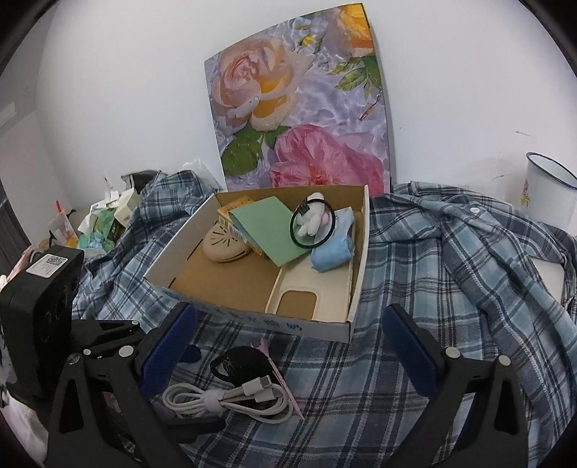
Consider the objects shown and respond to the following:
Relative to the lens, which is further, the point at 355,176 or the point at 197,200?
the point at 197,200

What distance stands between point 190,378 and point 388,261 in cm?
22.3

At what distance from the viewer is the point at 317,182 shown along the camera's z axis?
30.8 cm

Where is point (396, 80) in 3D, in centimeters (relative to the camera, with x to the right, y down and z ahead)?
(15.1, -22.5, 22.2)

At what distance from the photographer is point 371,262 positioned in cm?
21.8

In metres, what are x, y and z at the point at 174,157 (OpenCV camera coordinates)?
(-0.297, -0.215, 0.491)

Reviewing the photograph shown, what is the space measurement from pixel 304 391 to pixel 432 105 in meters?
0.37

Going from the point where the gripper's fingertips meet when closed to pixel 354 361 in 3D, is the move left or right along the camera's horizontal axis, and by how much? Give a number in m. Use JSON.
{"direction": "right", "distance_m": 0.048}

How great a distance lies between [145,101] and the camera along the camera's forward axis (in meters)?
0.40

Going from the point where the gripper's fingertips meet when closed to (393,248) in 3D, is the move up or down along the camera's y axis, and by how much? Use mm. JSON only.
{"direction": "up", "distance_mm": 27}

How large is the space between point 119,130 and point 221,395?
80.0 centimetres

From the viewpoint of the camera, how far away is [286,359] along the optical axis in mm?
160

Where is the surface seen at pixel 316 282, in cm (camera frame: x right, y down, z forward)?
(2.7, 4.0, 20.9)

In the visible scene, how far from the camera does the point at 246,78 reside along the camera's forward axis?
0.27 metres

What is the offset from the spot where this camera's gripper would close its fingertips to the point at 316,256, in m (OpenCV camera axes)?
(0.025, -0.022, 0.075)

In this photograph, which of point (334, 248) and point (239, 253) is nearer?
point (334, 248)

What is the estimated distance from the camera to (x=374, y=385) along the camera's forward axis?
0.12 metres

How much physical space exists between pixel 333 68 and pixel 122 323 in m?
0.36

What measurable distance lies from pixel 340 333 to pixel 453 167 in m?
0.31

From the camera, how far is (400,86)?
0.742 feet

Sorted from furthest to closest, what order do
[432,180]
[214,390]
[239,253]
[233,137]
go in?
1. [233,137]
2. [432,180]
3. [239,253]
4. [214,390]

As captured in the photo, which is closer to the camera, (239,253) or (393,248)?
(393,248)

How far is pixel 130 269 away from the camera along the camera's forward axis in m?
0.30

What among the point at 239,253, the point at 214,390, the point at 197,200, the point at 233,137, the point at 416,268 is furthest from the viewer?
the point at 197,200

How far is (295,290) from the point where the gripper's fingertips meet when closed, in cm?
8.2

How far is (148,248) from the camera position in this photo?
0.32 m

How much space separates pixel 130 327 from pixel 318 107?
326mm
